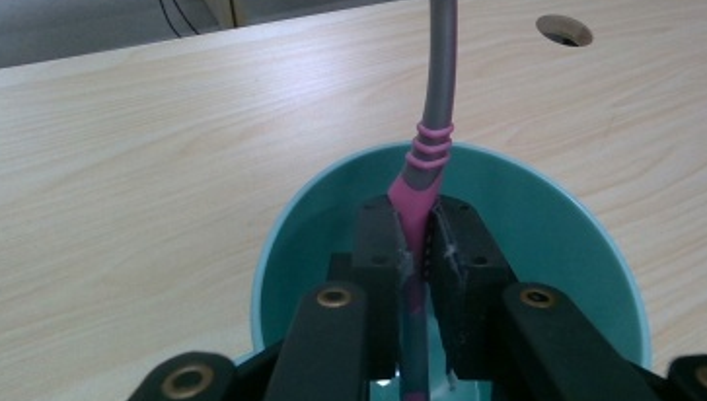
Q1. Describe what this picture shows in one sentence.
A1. A black gripper holds a slim pink-and-grey handle, possibly a toothbrush, over a round teal cup on a light wooden tabletop.

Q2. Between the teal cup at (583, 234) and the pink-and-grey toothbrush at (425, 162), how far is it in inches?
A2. 2.0 in.

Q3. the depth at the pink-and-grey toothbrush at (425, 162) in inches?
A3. 3.5 in.

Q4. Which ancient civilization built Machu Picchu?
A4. The Inca

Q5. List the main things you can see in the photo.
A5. Black gripper, pink-and-grey handle, teal cup, wooden tabletop

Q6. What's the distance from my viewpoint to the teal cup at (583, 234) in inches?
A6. 4.3 in.

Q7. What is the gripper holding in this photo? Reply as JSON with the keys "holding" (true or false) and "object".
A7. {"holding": true, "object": "pink-and-grey toothbrush-like handle"}

